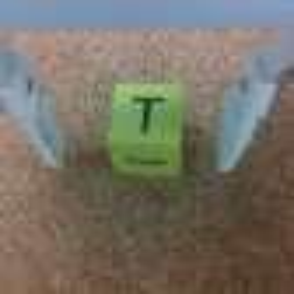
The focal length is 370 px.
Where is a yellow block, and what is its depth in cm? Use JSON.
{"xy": [148, 134], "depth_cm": 16.6}
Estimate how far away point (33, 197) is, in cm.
19.1
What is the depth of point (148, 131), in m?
0.167
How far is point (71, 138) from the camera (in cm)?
20.8
